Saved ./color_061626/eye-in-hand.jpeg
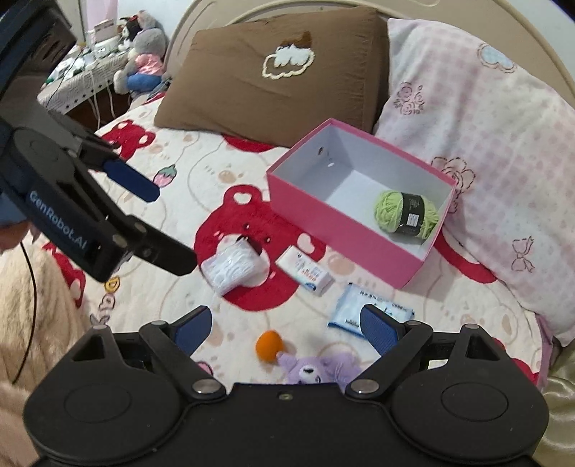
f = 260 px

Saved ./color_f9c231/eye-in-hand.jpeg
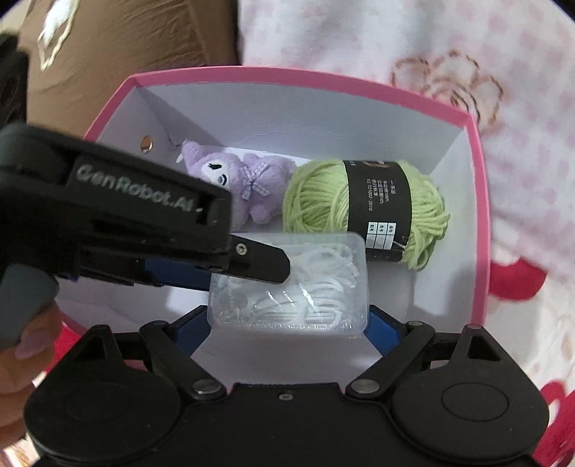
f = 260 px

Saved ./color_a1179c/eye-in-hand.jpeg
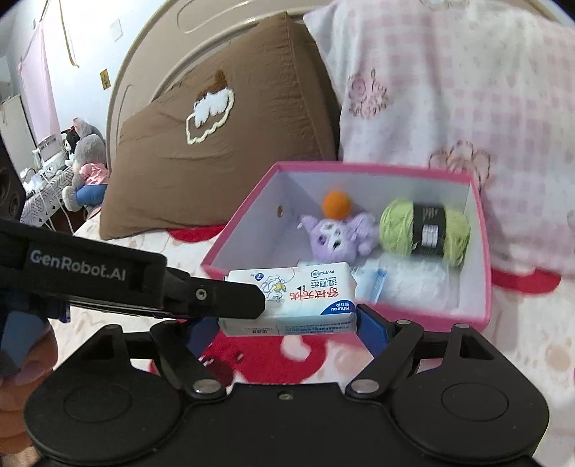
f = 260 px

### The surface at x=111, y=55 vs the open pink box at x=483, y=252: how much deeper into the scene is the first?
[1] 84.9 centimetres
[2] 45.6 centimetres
[2] 45.6 centimetres

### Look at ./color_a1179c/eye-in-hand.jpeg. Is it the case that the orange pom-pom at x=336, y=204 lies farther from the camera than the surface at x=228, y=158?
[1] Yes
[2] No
[2] No

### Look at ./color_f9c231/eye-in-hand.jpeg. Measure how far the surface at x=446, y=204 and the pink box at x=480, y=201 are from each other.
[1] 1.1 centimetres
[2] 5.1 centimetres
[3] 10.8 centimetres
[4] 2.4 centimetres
[2] 5.1 centimetres

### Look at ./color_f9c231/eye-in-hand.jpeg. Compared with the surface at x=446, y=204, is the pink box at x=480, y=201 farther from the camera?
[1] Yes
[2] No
[2] No

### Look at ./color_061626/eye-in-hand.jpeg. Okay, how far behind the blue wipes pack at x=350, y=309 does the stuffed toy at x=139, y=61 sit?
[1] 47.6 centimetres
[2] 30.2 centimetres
[1] 47.6 centimetres

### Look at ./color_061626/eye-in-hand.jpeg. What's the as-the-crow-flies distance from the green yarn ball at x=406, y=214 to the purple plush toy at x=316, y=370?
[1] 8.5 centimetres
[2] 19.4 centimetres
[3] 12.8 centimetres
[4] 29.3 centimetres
[4] 29.3 centimetres

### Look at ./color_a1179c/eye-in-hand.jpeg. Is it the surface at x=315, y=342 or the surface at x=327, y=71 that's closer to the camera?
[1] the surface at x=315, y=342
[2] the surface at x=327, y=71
[1] the surface at x=315, y=342

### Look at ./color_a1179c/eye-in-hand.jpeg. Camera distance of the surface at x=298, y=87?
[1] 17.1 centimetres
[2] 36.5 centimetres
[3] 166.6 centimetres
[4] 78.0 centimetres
[2] 36.5 centimetres

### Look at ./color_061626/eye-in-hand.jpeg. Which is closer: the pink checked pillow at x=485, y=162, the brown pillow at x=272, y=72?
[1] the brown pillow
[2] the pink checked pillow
[2] the pink checked pillow

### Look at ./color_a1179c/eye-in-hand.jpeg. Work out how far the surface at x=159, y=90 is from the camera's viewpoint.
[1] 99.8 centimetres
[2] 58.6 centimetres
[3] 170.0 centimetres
[2] 58.6 centimetres

